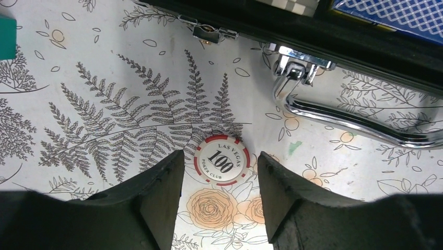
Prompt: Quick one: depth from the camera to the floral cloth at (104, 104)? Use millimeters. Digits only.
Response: 153

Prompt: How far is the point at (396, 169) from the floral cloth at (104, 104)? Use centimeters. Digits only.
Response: 20.9

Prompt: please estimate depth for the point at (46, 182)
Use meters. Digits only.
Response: 0.178

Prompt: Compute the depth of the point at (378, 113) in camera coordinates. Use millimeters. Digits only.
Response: 146

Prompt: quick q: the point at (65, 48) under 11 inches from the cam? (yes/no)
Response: Yes.

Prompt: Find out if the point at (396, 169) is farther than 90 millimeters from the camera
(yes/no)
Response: Yes.

